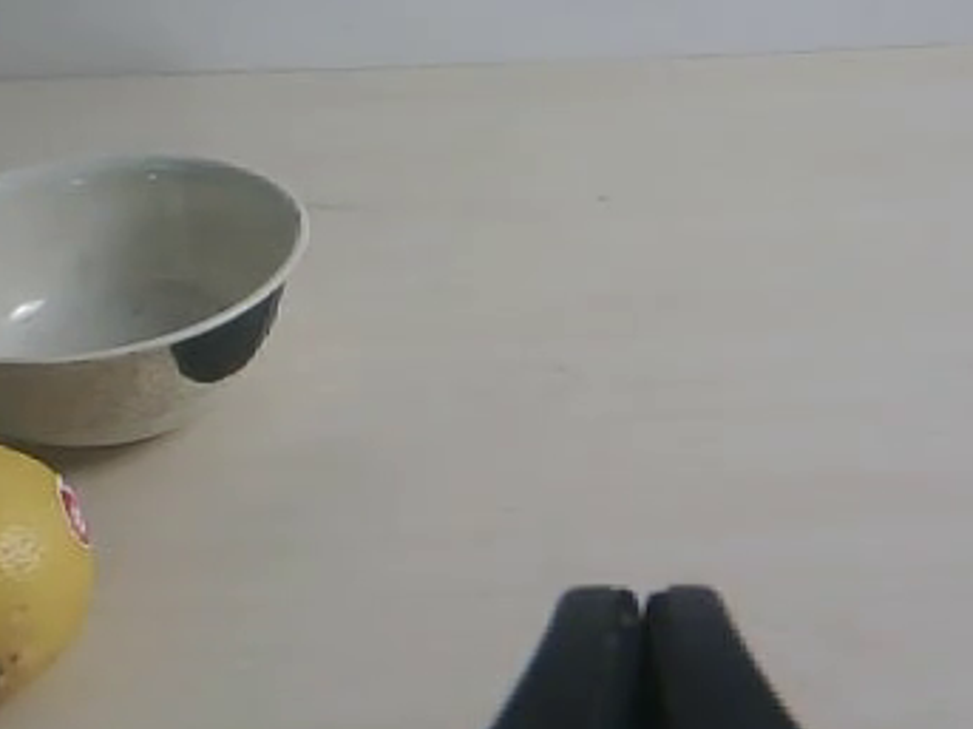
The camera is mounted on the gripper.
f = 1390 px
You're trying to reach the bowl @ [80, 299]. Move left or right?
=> left
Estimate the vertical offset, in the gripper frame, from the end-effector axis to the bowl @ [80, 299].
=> down 9.0cm
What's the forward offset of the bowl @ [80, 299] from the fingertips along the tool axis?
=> 34.6cm
